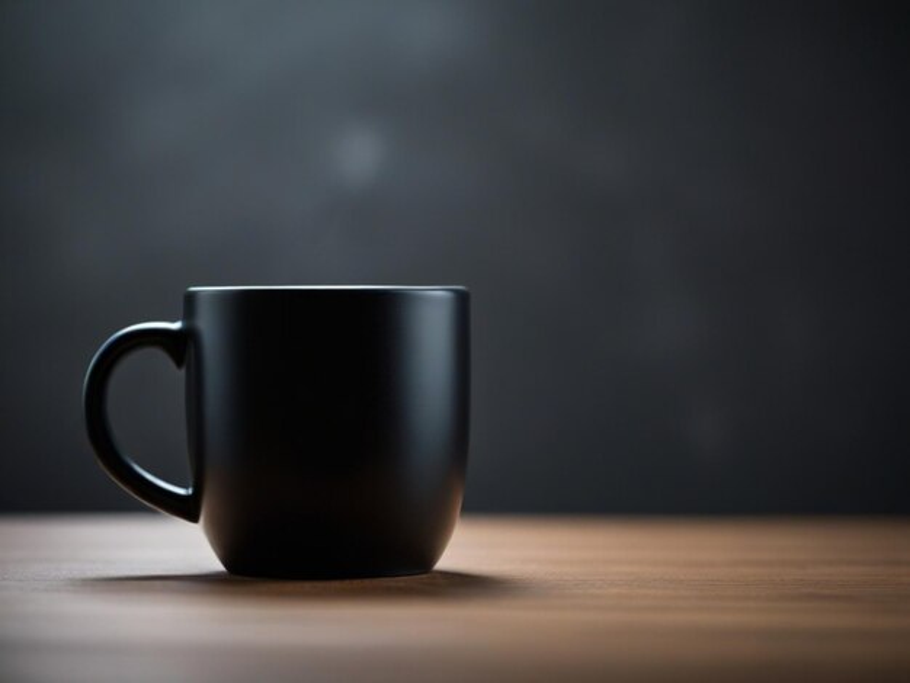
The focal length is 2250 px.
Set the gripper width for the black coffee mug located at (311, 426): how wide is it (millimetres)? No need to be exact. 89 millimeters.
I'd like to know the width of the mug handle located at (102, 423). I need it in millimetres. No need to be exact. 36 millimeters.
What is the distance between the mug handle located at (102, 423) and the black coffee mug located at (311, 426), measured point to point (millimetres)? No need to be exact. 74 millimeters.
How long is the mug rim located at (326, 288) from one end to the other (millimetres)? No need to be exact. 86 millimeters.
